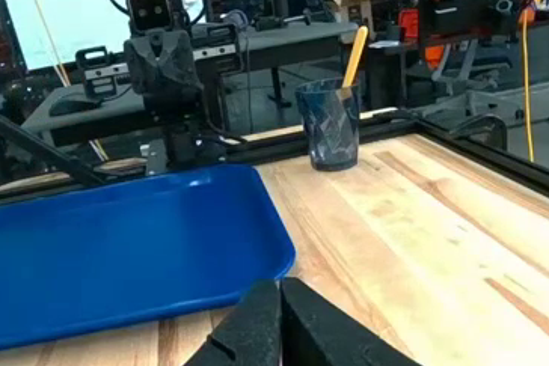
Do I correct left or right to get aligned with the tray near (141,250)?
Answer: Left
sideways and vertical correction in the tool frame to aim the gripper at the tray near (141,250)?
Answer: Left: 118 mm and down: 174 mm
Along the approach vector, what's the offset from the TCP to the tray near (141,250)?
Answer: 398 mm
